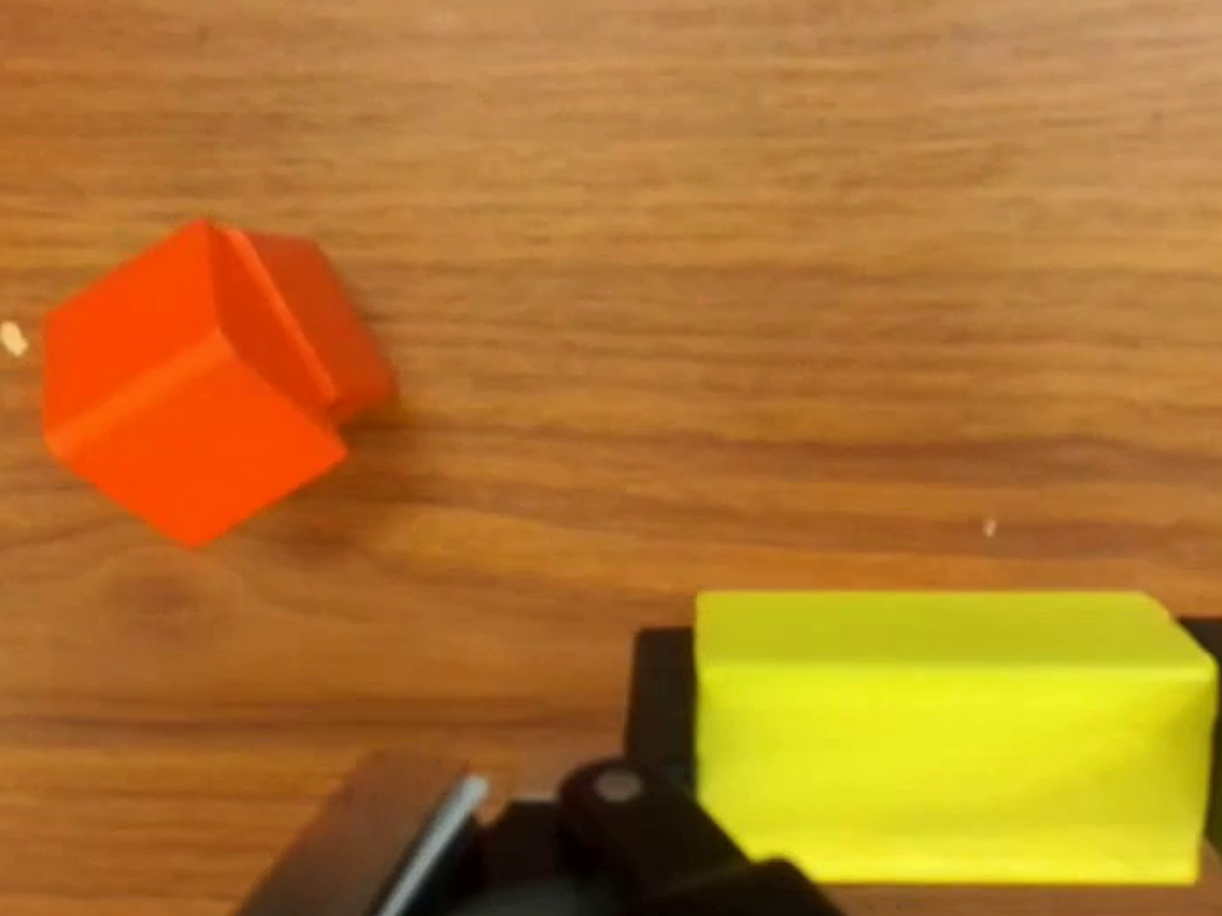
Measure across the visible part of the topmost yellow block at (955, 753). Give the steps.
Actual span ≈ 3.8 cm
Endpoints: (955, 885), (957, 593)
Span in the image = √((957 - 955)² + (885 - 593)²) = 292 px
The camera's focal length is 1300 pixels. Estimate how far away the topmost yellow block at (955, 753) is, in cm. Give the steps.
Distance from the camera = focal length · actual span / span in the image = 1300 · 3.8 / 292 = 16.9 cm
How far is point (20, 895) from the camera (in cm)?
24.5
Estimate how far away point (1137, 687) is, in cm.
15.3
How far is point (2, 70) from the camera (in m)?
0.219
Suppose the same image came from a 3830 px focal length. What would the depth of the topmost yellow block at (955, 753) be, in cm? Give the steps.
Distance from the camera = focal length · actual span / span in the image = 3830 · 3.8 / 292 = 49.8 cm
